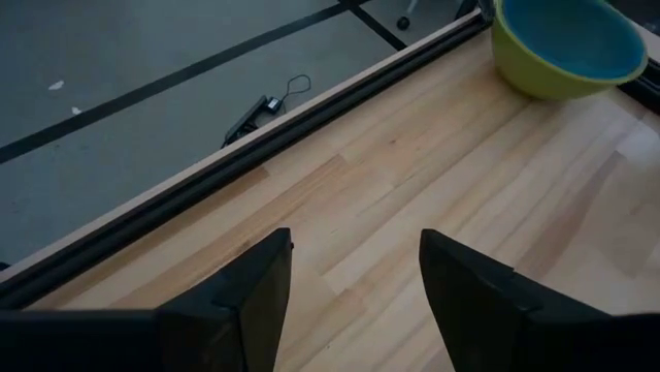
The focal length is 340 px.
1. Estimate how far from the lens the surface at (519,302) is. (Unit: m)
About 0.062 m from the camera.
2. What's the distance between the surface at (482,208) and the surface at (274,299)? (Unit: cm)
~34.4 cm
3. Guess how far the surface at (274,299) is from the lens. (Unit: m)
Maybe 0.084 m.
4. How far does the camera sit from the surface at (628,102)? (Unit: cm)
The camera is 49.0 cm from the surface at (628,102).
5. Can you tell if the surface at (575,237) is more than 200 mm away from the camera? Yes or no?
yes
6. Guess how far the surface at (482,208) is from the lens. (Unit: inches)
It's about 14.8 in away.
